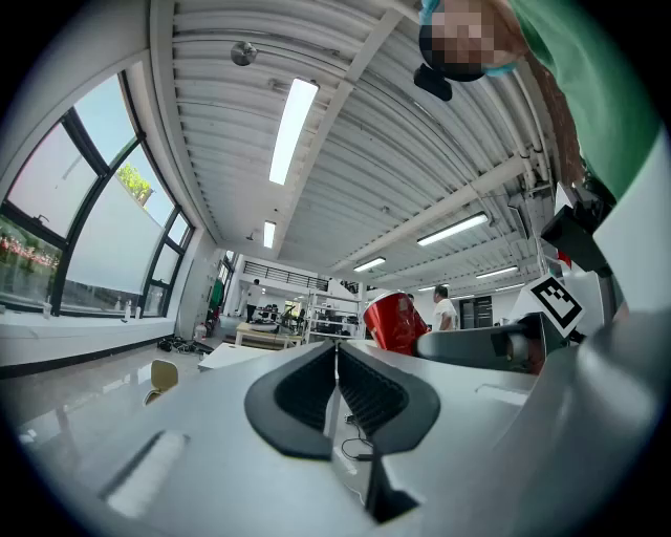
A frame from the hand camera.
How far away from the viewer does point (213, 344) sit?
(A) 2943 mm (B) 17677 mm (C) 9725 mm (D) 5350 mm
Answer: (A)
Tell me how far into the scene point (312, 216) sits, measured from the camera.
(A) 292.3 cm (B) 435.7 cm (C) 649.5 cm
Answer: (A)
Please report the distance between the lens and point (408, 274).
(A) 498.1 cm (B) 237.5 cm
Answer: (A)
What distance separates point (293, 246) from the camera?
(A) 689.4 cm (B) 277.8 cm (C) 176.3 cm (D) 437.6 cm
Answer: (D)
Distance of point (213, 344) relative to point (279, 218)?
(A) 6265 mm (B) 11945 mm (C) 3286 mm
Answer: (C)
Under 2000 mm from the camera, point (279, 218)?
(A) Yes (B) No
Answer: (B)
